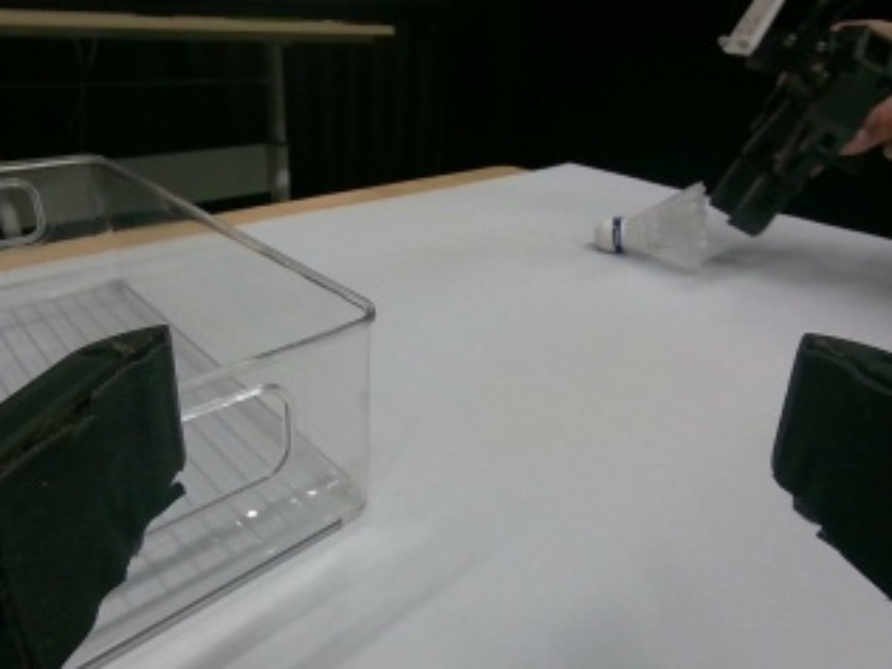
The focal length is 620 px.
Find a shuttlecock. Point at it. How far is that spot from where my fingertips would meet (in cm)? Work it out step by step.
Where the fingertips would meet: pixel (472, 371), depth ≈ 11.4 cm
Shuttlecock: pixel (664, 232), depth ≈ 45.4 cm
Ahead = object depth - fingertip depth = 45.4 - 11.4 = 34.0 cm
Right of the fingertips ≈ 17.2 cm
Down from the fingertips ≈ -8.0 cm
Straight-line distance = √(ahead² + right² + down²) = √(34.0² + 17.2² + (-8.0)²) = 38.9 cm
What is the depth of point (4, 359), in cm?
29.1
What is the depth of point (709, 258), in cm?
47.5
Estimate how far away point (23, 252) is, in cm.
35.5
